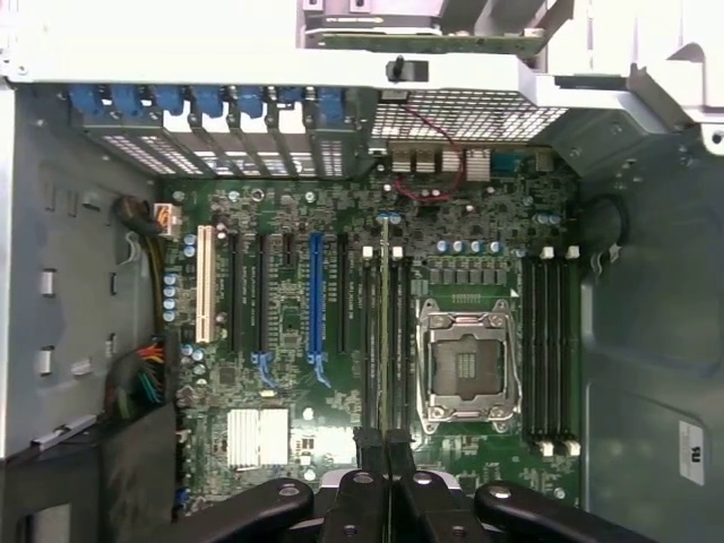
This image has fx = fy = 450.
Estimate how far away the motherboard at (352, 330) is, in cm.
34.5
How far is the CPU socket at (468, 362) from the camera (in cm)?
33.9
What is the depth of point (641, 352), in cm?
27.6
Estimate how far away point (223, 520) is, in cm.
8.0
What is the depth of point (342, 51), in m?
0.195
